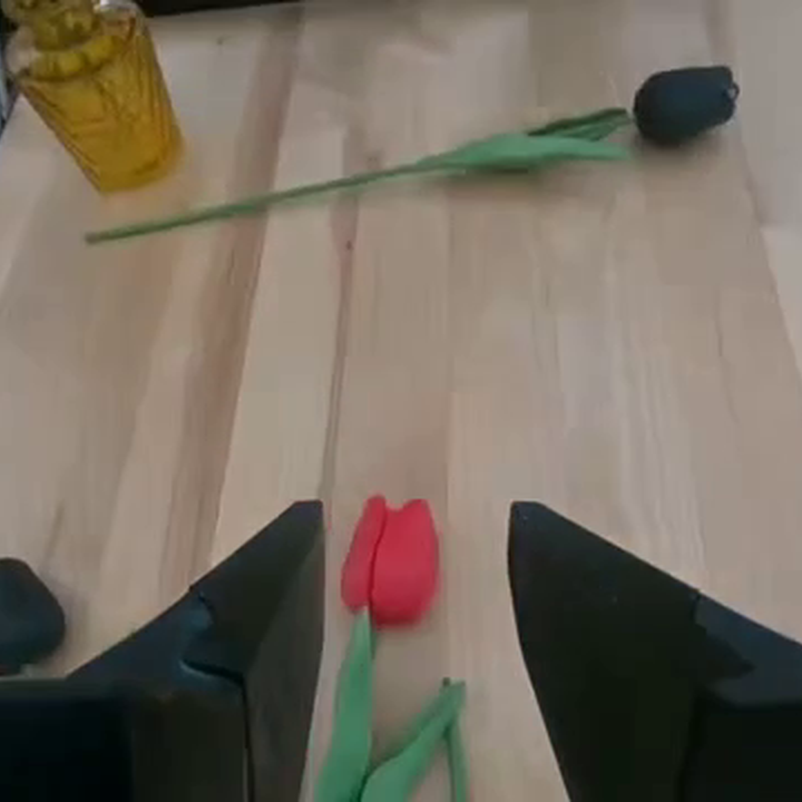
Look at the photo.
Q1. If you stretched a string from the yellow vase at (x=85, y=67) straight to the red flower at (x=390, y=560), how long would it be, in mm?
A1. My estimate is 277mm.

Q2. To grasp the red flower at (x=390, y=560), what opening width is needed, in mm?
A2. About 31mm across.

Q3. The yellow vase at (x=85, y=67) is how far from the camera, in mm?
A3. It's about 346mm away.

